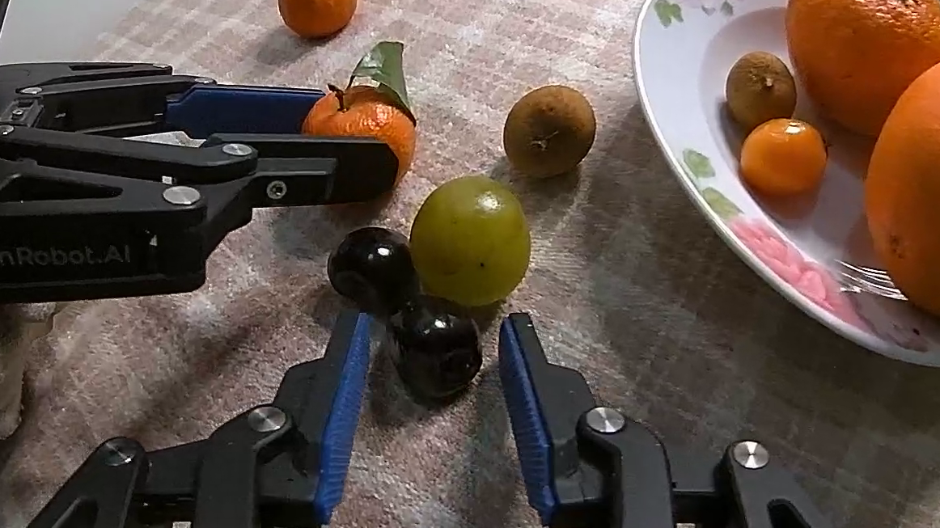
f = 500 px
Input: If I put my fingers on the right side of the tiny orange fruit at column 781, row 158, from the camera's view, are they between the tiny orange fruit at column 781, row 158 and the green fruit at column 472, row 245?
(A) yes
(B) no
Output: B
Input: On a slide of this picture viewed from its printed side, which way from the tiny orange fruit at column 781, row 158 is the green fruit at column 472, row 245, right or left?
(A) right
(B) left
Output: B
Input: After a quarter turn clockwise of the image, which of the brown fruit at column 548, row 135 or the green fruit at column 472, row 245 lies closer to the left edge?
(A) the brown fruit
(B) the green fruit
Output: B
